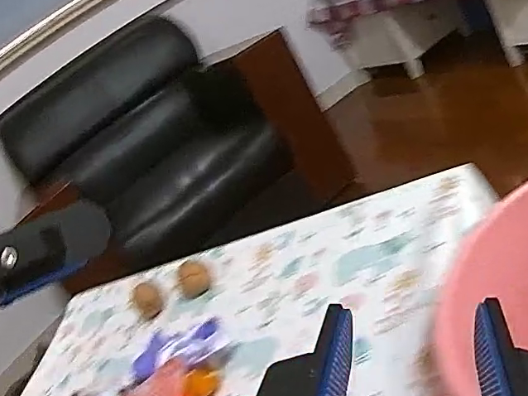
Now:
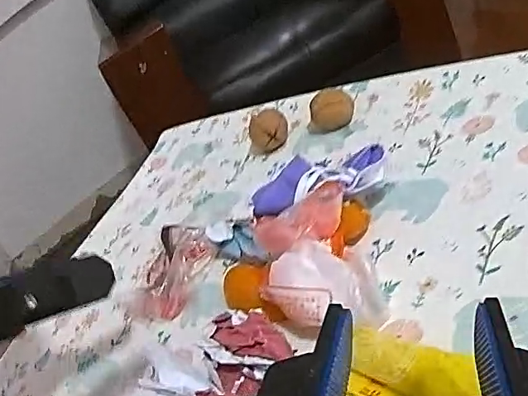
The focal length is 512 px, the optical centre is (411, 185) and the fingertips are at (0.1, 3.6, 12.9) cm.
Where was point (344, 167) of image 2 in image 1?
[192, 338]
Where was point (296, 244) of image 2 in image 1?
out of view
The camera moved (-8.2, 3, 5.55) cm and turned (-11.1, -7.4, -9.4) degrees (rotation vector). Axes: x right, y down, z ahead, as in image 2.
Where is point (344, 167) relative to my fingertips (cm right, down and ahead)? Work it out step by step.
Same point in image 1: (192, 338)
Lens distortion: too large to triangulate
Depth by eye ≈ 29.8 cm
Right of the camera = (x - centre x) × depth / focal length = (344 - 411) × 29.8 / 512 = -3.9 cm
Down from the camera = (y - centre y) × depth / focal length = (167 - 185) × 29.8 / 512 = -1.0 cm
From the fingertips = (right, down, depth) - fingertips = (-3.9, -1.0, 29.8) - (0.1, 3.6, 12.9) = (-4.0, -4.6, 16.9) cm
If I closed now, would that point be between the fingertips? no
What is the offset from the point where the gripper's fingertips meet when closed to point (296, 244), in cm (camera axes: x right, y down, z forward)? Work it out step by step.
Same point in image 1: out of view, so can't triangulate
Depth by eye ≈ 24.2 cm
Right of the camera ≈ -5.6 cm
Down from the camera ≈ 2.9 cm
From the fingertips = (right, down, depth) - fingertips = (-5.6, 2.9, 24.2) - (0.1, 3.6, 12.9) = (-5.7, -0.7, 11.3) cm
If I closed now, would that point be between the fingertips? no
